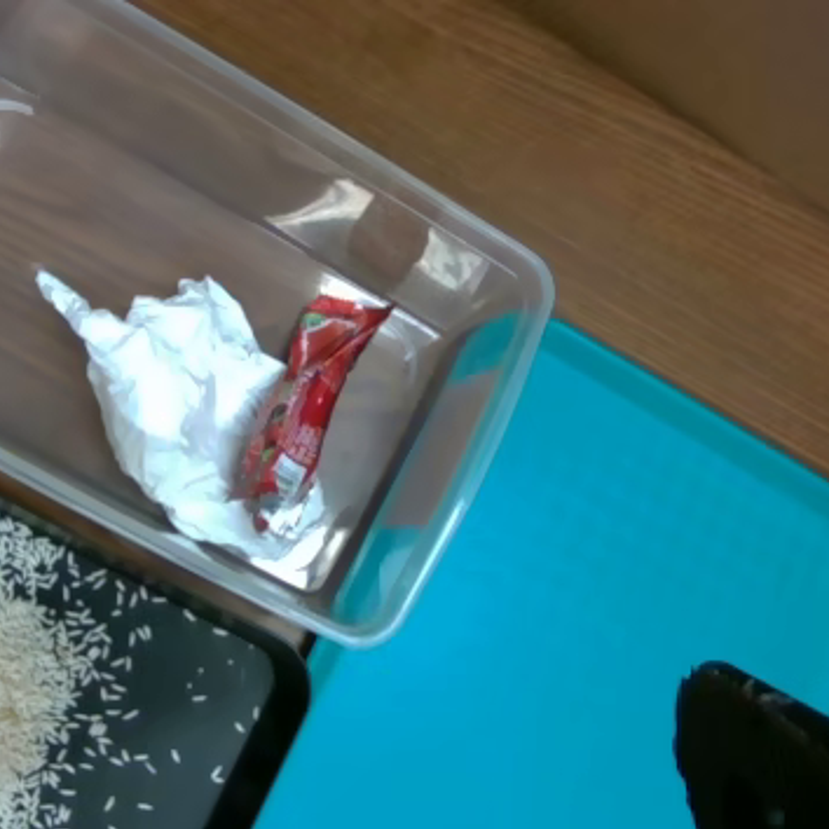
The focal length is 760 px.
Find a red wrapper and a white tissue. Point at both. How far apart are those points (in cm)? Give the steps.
Red wrapper: pixel (340, 324), depth ~ 39.2 cm
White tissue: pixel (183, 373), depth ~ 34.7 cm
Gap in the image plane ~ 7.8 cm
Depth gap = 39.2 - 34.7 = 4.5 cm
Distance = sqrt(gap in the image plane**2 + depth gap**2) = sqrt(7.8**2 + 4.5**2) = 9.0 cm
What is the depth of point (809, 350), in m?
0.473
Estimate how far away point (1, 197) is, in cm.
38.3
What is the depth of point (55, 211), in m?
0.388
